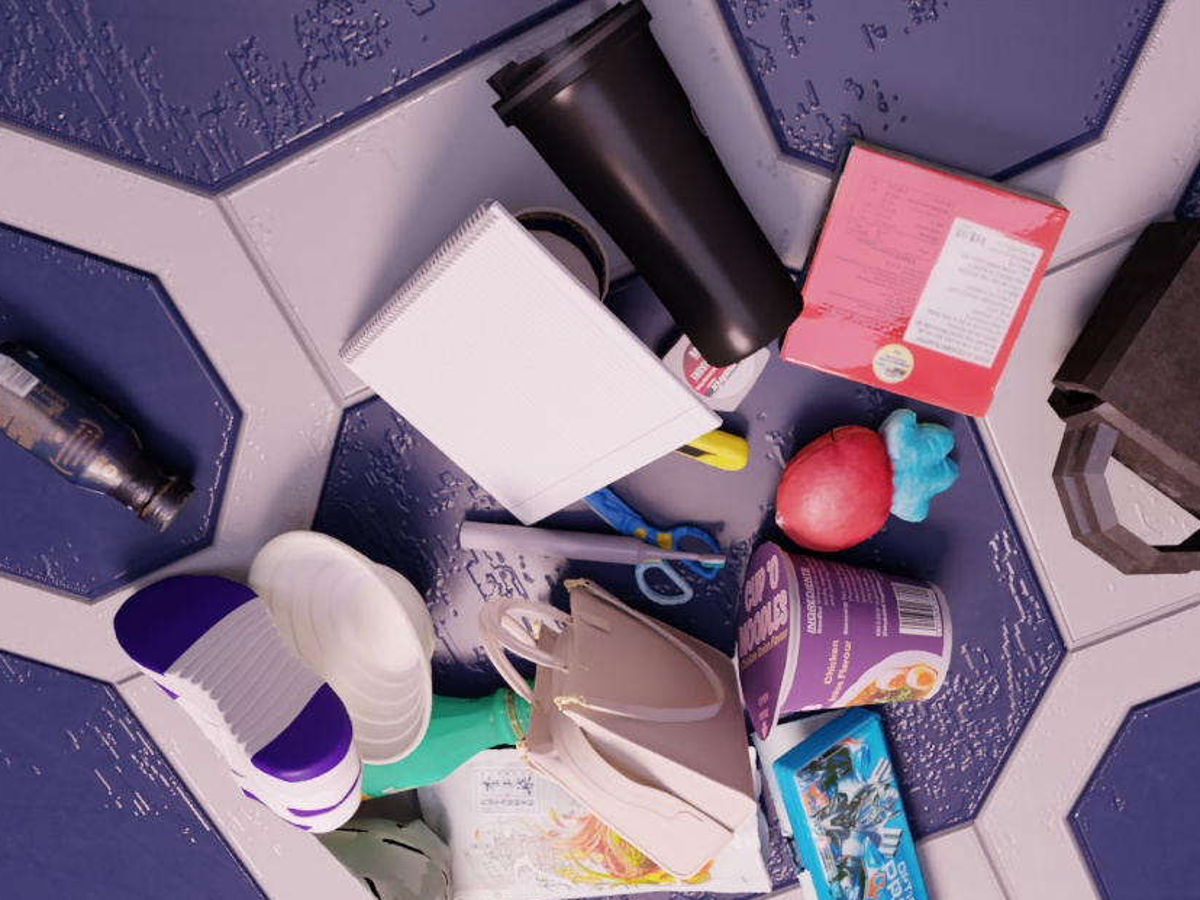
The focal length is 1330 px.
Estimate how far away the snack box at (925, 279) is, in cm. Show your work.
Opposite edges: (813, 248), (1027, 316)
Physical span ~ 14.4 cm
Span in pixels = sqrt((1027 - 813)**2 + (316 - 248)**2) = 225 px
Depth = focal length * physical span / span in pixels = 1330 * 14.4 / 225 = 85.1 cm
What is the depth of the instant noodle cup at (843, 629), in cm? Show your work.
Opposite edges: (735, 642), (951, 642)
Physical span ~ 14.9 cm
Span in pixels = 951 - 735 = 216 px
Depth = focal length * physical span / span in pixels = 1330 * 14.9 / 216 = 91.7 cm
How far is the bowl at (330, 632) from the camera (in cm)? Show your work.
Opposite edges: (281, 534), (418, 745)
Physical span ~ 17.8 cm
Span in pixels = sqrt((418 - 281)**2 + (745 - 534)**2) = 252 px
Depth = focal length * physical span / span in pixels = 1330 * 17.8 / 252 = 93.9 cm
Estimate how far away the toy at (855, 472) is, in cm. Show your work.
Opposite edges: (774, 513), (954, 445)
Physical span ~ 13.0 cm
Span in pixels = sqrt((954 - 774)**2 + (513 - 445)**2) = 192 px
Depth = focal length * physical span / span in pixels = 1330 * 13.0 / 192 = 90.1 cm
